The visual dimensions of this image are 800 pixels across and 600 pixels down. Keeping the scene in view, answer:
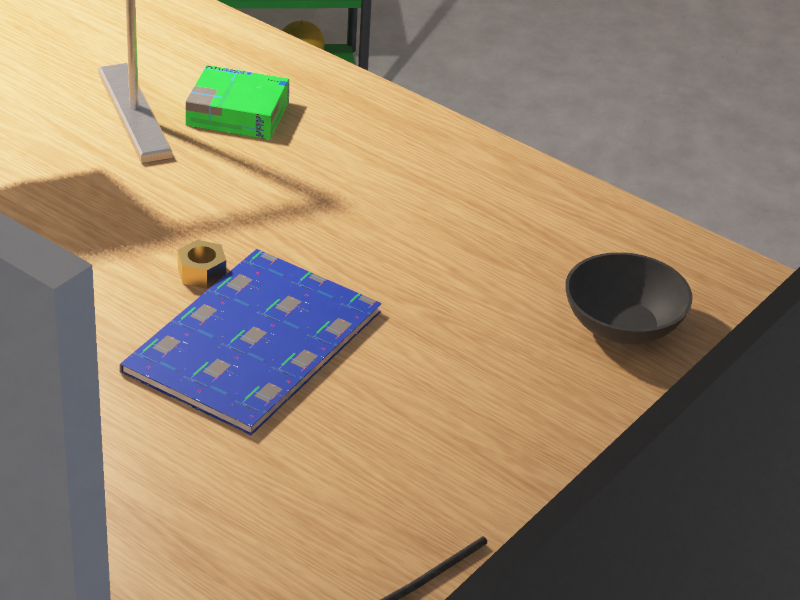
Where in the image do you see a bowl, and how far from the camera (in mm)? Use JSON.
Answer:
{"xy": [627, 297], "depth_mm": 1697}

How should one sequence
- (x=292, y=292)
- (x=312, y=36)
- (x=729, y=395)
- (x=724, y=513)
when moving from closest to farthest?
(x=729, y=395) < (x=724, y=513) < (x=292, y=292) < (x=312, y=36)

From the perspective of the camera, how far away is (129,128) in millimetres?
1849

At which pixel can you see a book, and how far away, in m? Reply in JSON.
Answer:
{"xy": [251, 340], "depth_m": 1.617}

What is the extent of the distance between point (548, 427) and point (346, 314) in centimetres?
20.4

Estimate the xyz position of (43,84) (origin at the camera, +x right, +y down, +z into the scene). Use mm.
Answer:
(-349, -211, 1920)

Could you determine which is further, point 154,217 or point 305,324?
point 154,217

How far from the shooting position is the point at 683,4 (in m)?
3.846

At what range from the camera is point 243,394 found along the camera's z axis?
1.564 meters

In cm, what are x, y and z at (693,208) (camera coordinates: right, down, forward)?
(49.5, -15.4, 330.7)

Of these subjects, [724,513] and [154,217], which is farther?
[154,217]

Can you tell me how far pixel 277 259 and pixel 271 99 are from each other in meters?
0.228

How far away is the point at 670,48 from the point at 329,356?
7.328ft

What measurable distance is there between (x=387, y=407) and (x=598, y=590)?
0.273 metres

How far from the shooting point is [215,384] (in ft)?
5.157

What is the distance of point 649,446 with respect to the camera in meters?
1.338

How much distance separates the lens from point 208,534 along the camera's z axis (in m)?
1.455

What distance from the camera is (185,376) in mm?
1578

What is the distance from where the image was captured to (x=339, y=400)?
158.0 centimetres
